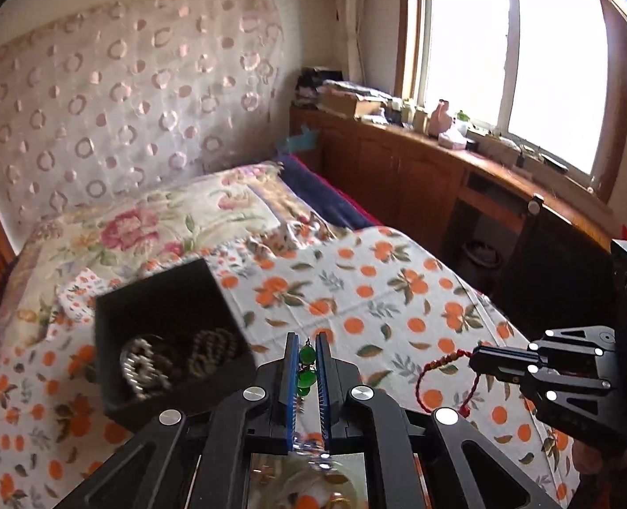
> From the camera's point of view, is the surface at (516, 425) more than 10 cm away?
yes
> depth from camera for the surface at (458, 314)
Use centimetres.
Approximately 29.1 cm.
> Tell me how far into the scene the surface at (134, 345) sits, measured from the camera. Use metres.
Depth: 0.214 m.
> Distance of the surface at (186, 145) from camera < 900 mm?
no
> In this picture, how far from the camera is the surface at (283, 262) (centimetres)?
Roughly 34.5 cm from the viewpoint.
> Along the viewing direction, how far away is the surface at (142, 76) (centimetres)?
Depth: 124.0 cm.
